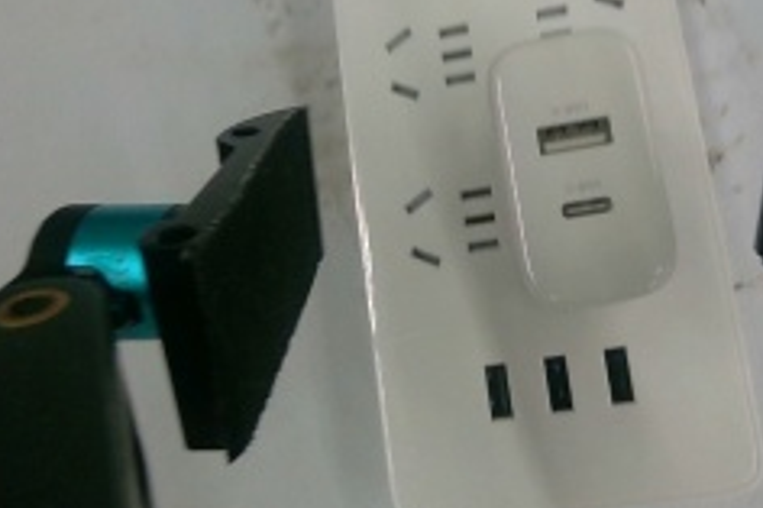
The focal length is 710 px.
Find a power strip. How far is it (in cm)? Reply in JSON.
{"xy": [567, 396], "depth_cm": 16.1}
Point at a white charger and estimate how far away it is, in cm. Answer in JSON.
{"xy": [586, 208], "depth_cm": 16.7}
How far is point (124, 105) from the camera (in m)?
0.222
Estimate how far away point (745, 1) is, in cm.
19.8
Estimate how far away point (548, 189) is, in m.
0.169
